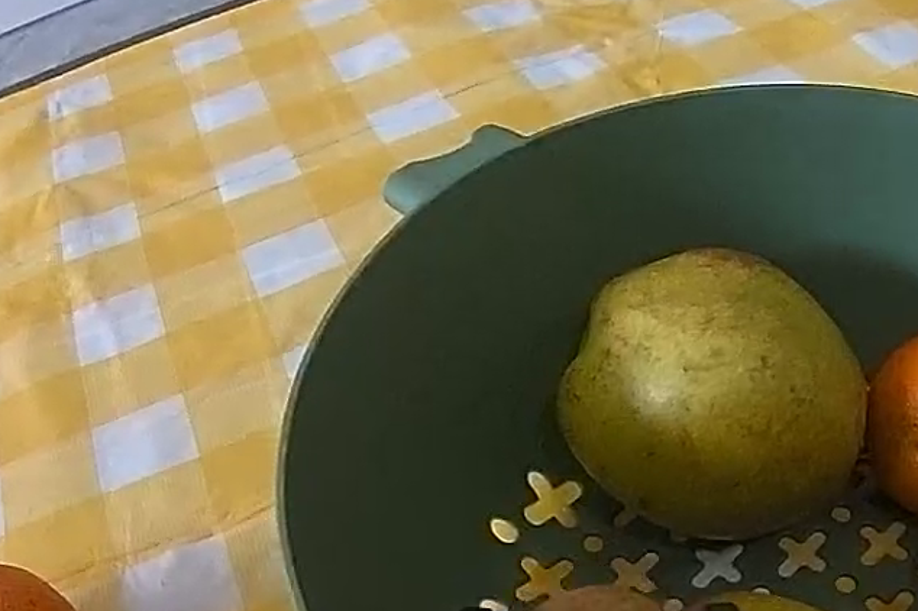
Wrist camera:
**Give me the width of the yellow-green fruit at 711,397, please.**
Close to 65mm.

**distance from camera to the green bowl at 430,482?**
Estimated at 228mm.

